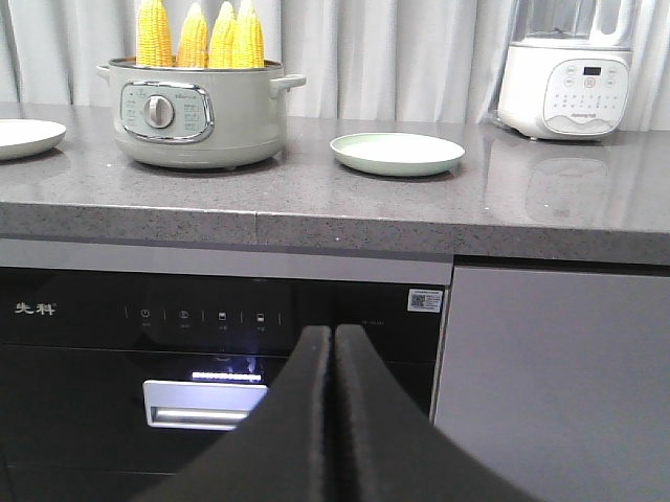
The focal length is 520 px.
Prompt: Estimate the camera's range to the spot at pixel x=111, y=309. (Unit: m) Digits only.
Response: 0.663

Prompt: What's the distance from my viewpoint to the spot at pixel x=364, y=470, in m? Digits only.
Response: 0.064

Prompt: Looking at this photo, what's the depth of the spot at pixel x=602, y=223, in m? Digits only.
Response: 0.598

Prompt: farther from camera: the spot at pixel x=124, y=48 or the spot at pixel x=149, y=47?
Response: spot at pixel x=124, y=48

